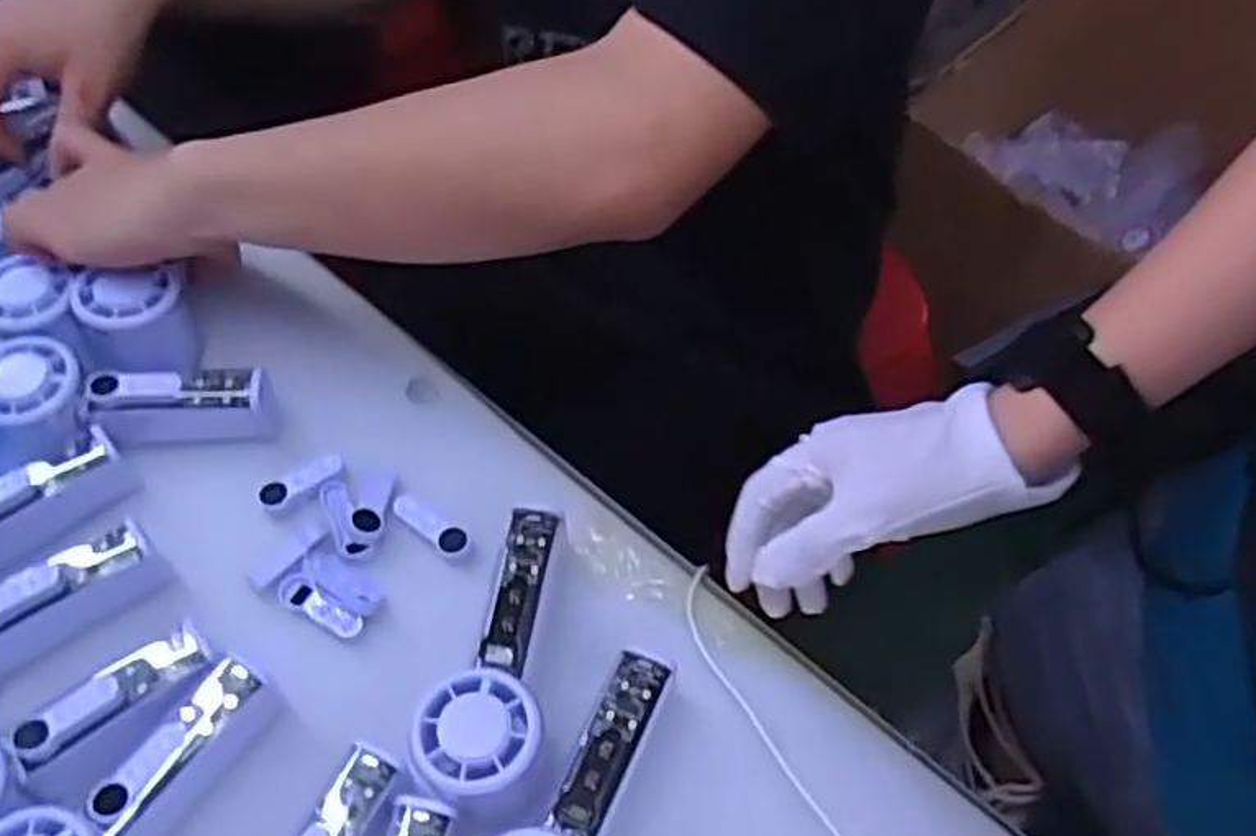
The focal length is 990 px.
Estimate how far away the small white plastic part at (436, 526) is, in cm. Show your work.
Endpoints: (394, 499), (468, 554)
Actual size ≈ 5.0 cm
Size in pixels = √((468 − 394)² + (554 − 499)²) = 92 px
Distance = focal length × actual size ÷ size in pixels = 990 × 5.0 ÷ 92 = 53.8 cm
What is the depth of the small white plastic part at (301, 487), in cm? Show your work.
Endpoints: (260, 503), (343, 461)
Actual size ≈ 5.2 cm
Size in pixels = √((343 − 260)² + (503 − 461)²) = 93 px
Distance = focal length × actual size ÷ size in pixels = 990 × 5.2 ÷ 93 = 55.4 cm
